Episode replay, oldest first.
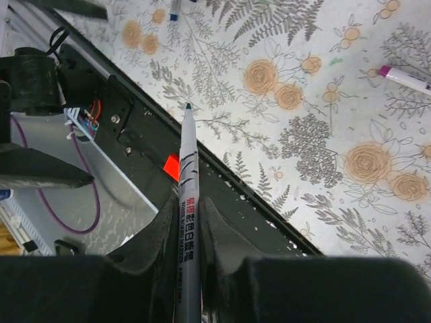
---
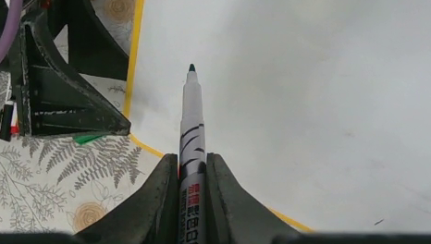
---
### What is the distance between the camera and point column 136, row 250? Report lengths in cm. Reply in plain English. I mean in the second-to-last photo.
Maybe 7.7 centimeters.

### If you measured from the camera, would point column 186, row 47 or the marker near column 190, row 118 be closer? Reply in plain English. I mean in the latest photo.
The marker near column 190, row 118 is closer.

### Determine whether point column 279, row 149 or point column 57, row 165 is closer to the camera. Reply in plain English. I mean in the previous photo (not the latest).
The closer one is point column 57, row 165.

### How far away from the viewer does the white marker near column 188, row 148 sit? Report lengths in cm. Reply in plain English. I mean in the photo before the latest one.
That's 16.2 centimeters.

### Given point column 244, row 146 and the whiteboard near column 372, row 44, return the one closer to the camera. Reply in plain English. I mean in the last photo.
That's the whiteboard near column 372, row 44.

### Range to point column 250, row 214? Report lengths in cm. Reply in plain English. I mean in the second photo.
That's 9.0 centimeters.

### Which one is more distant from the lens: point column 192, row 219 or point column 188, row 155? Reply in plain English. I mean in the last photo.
It's point column 188, row 155.

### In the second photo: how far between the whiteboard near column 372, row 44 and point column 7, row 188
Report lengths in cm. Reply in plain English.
It comes to 39.6 centimeters.

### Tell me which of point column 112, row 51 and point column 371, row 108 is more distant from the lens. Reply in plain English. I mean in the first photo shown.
It would be point column 112, row 51.

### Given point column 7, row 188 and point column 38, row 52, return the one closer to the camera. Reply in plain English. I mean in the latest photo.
Point column 38, row 52 is closest.

